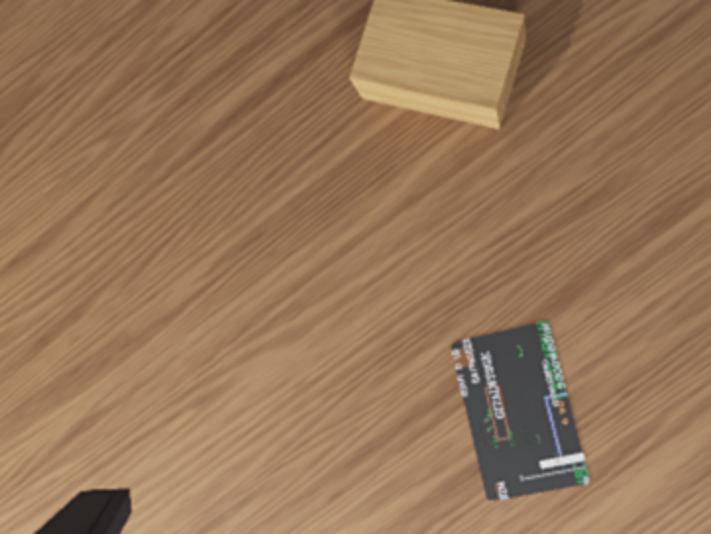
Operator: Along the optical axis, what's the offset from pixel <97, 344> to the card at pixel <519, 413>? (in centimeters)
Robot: -6.5 centimeters
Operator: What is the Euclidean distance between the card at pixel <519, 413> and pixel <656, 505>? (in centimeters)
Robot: 8.0 centimeters
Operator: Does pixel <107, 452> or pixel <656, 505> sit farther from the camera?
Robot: pixel <107, 452>
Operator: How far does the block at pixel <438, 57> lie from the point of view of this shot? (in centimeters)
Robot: 42.0 centimeters
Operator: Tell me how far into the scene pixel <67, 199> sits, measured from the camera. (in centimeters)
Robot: 49.9 centimeters
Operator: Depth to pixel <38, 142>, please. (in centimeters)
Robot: 51.1 centimeters
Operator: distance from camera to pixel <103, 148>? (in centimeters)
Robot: 49.9 centimeters
